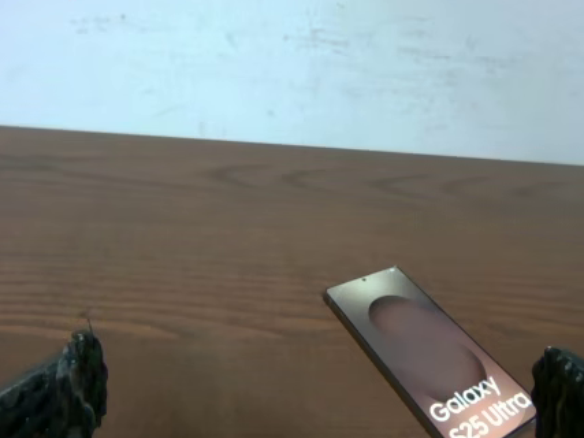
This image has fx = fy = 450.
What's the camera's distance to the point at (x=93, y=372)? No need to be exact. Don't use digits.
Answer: ten centimetres
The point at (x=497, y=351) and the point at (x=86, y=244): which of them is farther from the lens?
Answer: the point at (x=86, y=244)
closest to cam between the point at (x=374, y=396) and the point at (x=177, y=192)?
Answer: the point at (x=374, y=396)
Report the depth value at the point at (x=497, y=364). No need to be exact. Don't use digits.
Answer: thirty centimetres
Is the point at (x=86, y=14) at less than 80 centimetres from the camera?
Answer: yes
